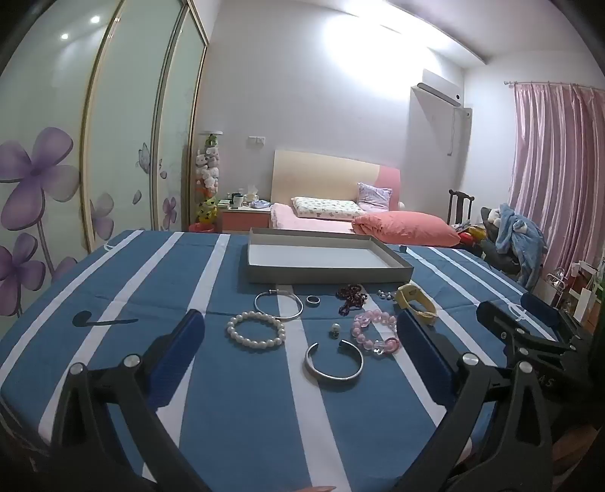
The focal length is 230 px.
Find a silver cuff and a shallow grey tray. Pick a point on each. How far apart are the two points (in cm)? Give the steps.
Silver cuff: at (334, 361), depth: about 24.1 cm
Shallow grey tray: at (325, 273), depth: about 39.9 cm
Gap across the image: about 8.5 cm
Depth gap = 39.9 - 24.1 = 15.8 cm
Total distance = sqrt(gap across the image^2 + depth gap^2) = sqrt(8.5^2 + 15.8^2) = 17.9 cm
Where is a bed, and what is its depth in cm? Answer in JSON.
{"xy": [340, 220], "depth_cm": 209.6}
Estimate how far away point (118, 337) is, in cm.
20.4
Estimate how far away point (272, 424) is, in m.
0.159
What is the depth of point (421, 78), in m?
2.168
